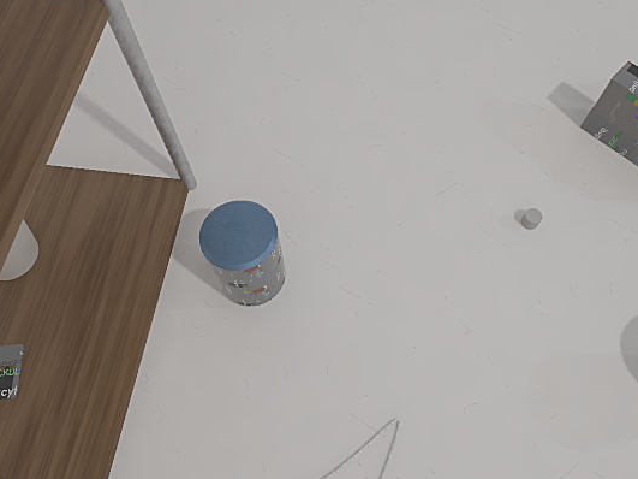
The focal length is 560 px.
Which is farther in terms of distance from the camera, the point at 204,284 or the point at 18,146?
the point at 204,284

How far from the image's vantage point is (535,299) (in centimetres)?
60.9

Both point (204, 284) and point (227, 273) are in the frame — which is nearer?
point (227, 273)

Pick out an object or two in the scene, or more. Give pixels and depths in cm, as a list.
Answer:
- can (244, 252): 52.0 cm

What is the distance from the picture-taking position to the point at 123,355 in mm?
583

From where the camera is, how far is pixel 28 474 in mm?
537

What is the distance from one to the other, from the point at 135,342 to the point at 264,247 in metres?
0.18

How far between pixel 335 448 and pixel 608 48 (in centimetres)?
64.6

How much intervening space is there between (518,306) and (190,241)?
374 mm

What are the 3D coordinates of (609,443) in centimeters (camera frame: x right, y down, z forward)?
(28.5, 19.9, 54.5)

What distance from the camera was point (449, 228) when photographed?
0.65 meters

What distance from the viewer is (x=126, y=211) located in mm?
655

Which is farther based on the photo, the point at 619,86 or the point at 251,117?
the point at 251,117

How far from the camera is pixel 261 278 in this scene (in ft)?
1.80

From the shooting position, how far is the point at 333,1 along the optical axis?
0.81m

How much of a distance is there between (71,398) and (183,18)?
53.0cm

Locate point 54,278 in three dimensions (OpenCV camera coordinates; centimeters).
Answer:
(-28.7, 4.2, 62.1)

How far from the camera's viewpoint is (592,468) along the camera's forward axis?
1.758 ft
